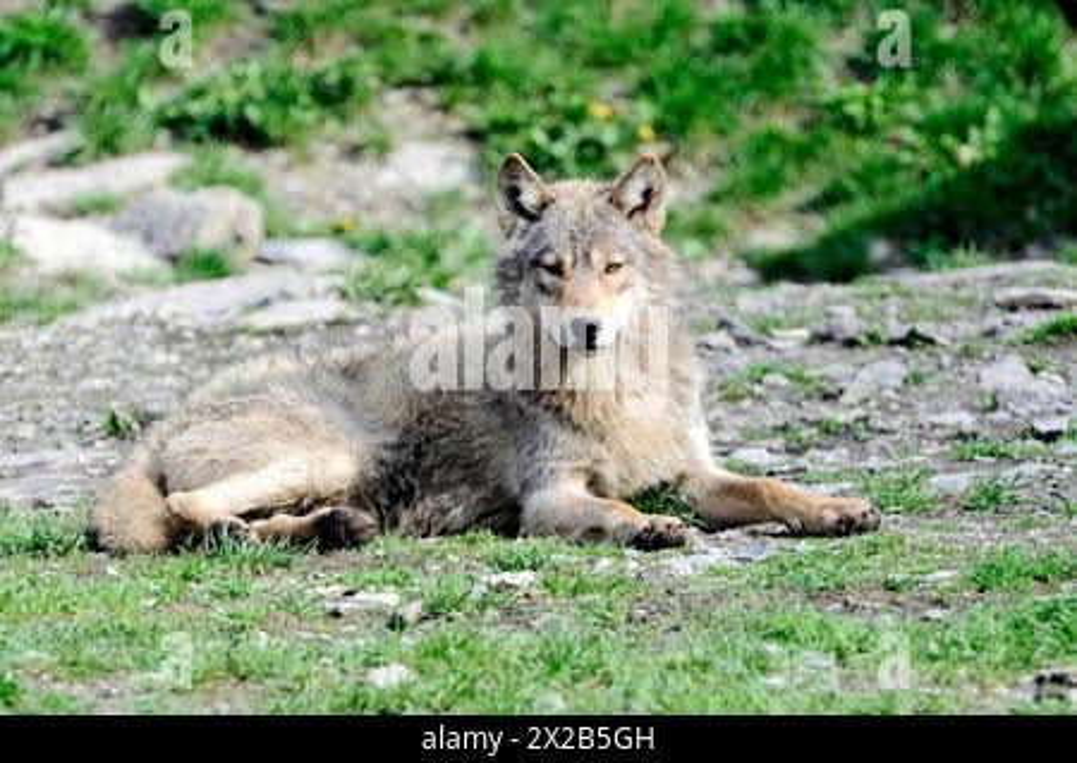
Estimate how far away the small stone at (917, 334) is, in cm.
1216.4
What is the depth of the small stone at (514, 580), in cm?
736.9
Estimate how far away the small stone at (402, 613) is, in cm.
682.0
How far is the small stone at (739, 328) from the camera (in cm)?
1272.7
